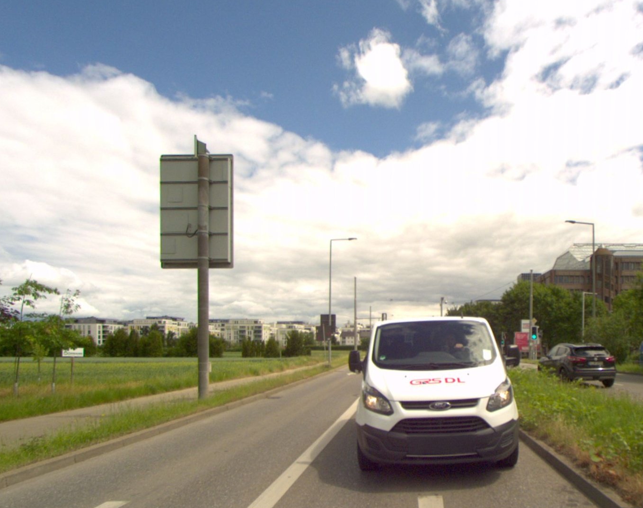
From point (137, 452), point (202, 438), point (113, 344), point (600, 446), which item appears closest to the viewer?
point (600, 446)

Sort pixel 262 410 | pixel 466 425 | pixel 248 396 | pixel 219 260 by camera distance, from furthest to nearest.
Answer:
pixel 219 260
pixel 248 396
pixel 262 410
pixel 466 425

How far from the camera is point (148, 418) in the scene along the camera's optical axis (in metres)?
9.68

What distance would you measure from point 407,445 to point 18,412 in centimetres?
1567

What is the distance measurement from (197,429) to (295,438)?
2593 mm

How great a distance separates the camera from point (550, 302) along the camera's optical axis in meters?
66.3

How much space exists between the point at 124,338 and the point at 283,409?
73.1 metres

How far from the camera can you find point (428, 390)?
450cm

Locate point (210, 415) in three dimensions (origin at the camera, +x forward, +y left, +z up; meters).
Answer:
(10.43, 2.58, -3.84)

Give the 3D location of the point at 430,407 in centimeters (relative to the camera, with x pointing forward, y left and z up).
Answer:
(414, -112, -157)

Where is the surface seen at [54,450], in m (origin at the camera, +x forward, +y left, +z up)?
(7.10, 4.01, -3.05)

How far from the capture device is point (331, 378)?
22.0 m

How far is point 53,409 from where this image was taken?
1634cm

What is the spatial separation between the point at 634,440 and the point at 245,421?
27.0 feet

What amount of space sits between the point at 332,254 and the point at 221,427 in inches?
1042

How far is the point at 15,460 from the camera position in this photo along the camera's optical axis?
6.91 metres

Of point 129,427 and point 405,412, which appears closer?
point 405,412

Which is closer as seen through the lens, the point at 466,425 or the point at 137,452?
the point at 466,425

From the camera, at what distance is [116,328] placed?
7887 centimetres

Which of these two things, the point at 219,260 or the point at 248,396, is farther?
the point at 219,260

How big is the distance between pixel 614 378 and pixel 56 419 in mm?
17993

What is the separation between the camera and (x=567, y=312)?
61.8m

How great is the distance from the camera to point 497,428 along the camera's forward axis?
4.05m
